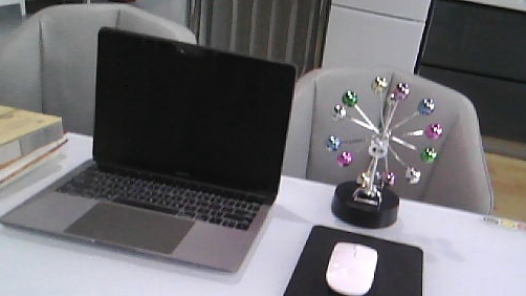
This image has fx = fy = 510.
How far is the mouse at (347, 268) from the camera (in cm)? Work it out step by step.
True size ≈ 5.8 cm
Edge pixels: (328, 263), (374, 275)
Apparent size = √((374 − 328)² + (275 − 263)²) = 48 px
Distance = focal length × true size ÷ apparent size = 510 × 5.8 ÷ 48 = 61.6 cm
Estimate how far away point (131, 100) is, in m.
0.782
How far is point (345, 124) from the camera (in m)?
1.001
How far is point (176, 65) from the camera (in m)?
0.757
